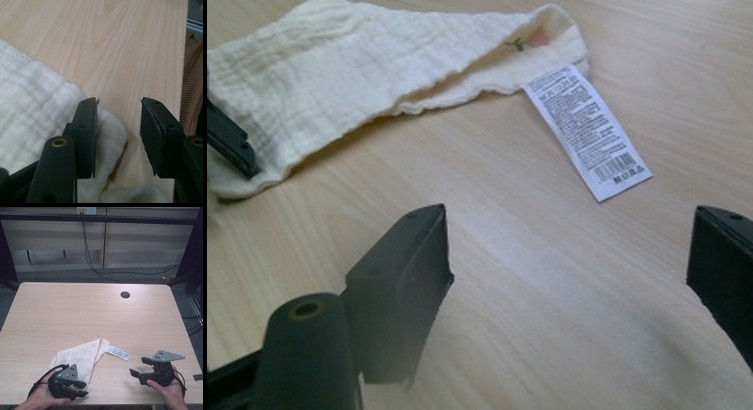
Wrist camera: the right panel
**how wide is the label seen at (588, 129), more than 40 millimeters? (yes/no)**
No

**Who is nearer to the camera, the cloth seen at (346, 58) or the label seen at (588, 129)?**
The label, it seems.

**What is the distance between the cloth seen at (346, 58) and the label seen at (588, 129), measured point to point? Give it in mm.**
Roughly 193 millimeters.

